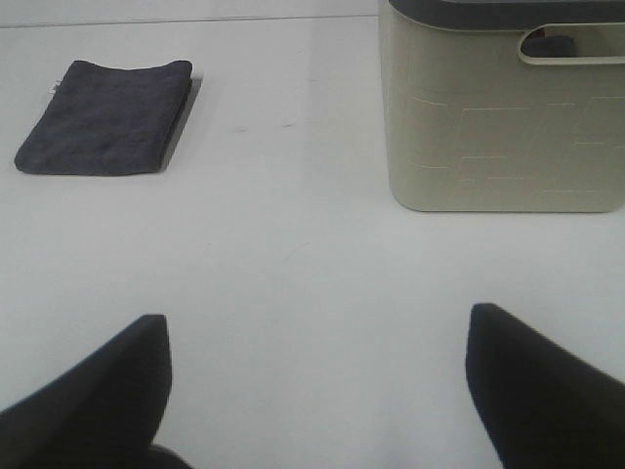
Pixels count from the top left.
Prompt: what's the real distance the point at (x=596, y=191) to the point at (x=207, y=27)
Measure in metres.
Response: 0.528

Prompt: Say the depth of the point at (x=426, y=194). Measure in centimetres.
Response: 43.5

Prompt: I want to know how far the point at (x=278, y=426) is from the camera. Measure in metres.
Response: 0.342

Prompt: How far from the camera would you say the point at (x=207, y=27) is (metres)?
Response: 0.684

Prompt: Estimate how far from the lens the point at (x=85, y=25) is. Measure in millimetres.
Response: 701

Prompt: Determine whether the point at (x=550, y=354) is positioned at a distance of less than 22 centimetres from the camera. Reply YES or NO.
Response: YES.

